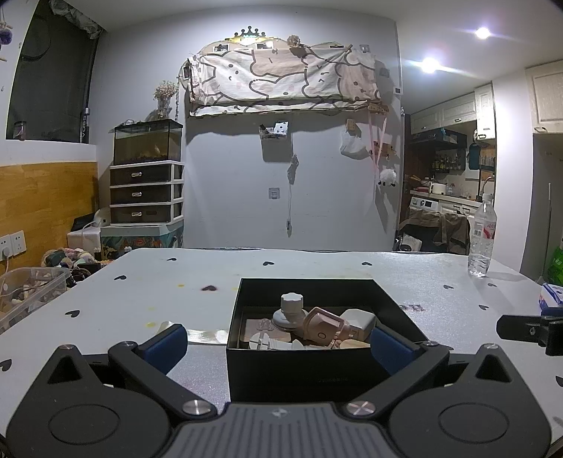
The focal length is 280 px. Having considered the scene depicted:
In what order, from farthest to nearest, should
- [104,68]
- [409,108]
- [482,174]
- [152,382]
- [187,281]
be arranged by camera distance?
[409,108] → [482,174] → [104,68] → [187,281] → [152,382]

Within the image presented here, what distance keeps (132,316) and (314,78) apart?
1312 millimetres

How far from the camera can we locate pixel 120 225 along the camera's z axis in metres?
1.109

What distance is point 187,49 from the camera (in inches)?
48.34

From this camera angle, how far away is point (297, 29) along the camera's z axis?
1.223 metres

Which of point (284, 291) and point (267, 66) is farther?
point (267, 66)

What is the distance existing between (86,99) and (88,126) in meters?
0.190

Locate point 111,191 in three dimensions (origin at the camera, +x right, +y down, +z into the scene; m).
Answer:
(-0.799, -0.200, 1.137)

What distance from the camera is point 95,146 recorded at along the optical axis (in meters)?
1.290

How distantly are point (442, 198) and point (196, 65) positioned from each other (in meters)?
2.581

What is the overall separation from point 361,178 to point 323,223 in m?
0.307

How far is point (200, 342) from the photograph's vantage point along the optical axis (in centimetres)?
33.1

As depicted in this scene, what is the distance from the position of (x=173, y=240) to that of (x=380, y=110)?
1206 mm

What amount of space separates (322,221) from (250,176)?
1.409 feet

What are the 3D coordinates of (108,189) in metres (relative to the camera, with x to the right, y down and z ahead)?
(-0.971, -0.248, 1.346)

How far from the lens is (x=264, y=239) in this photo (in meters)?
1.426

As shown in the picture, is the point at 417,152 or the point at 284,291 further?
the point at 417,152

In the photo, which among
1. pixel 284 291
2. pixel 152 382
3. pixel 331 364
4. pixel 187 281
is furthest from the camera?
pixel 187 281

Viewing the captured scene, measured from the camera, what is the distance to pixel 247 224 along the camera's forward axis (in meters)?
1.415

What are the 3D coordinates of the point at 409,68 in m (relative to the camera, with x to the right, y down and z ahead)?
(1.094, -1.428, 1.946)

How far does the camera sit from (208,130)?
1.324m

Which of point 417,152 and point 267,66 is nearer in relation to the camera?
point 267,66

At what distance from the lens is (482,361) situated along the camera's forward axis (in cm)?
6.6
